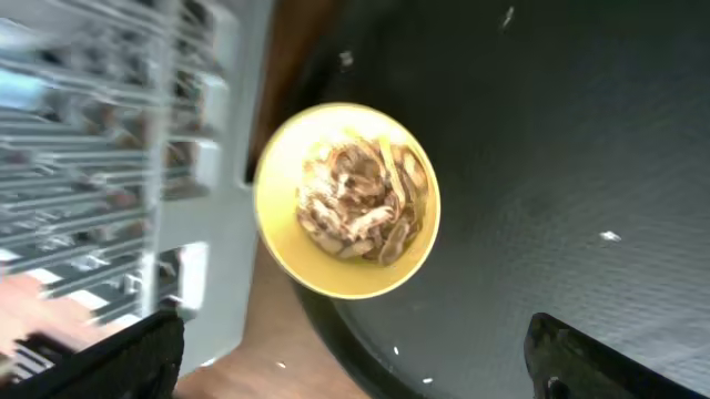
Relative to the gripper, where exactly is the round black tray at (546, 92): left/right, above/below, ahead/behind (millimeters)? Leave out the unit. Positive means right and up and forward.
120, 39, 159
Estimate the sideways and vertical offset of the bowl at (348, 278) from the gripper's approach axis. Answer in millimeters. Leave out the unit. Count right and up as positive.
-3, -79
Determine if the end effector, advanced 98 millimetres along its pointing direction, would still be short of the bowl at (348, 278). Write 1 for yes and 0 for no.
1
